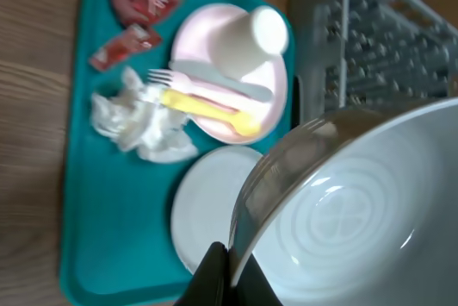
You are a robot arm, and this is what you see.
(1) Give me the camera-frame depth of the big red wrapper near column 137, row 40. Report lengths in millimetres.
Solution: 304
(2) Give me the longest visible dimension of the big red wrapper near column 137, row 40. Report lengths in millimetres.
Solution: 79
